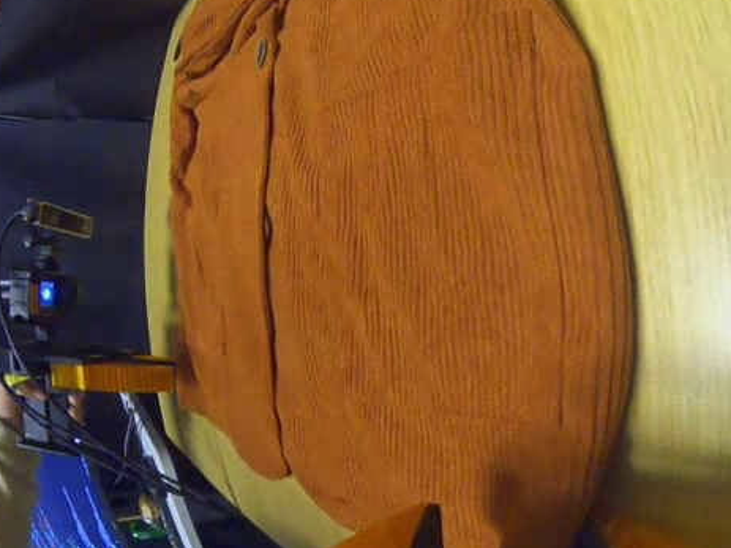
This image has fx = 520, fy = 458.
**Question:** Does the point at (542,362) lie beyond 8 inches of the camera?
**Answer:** nope

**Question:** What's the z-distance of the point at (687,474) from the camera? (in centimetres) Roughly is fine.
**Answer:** roughly 10 centimetres

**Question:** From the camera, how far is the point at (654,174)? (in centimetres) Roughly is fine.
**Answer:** roughly 12 centimetres

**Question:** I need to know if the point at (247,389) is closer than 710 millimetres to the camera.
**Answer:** yep

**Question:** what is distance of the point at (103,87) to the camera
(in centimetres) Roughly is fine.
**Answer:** roughly 89 centimetres

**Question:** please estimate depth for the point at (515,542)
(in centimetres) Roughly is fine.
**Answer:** roughly 13 centimetres

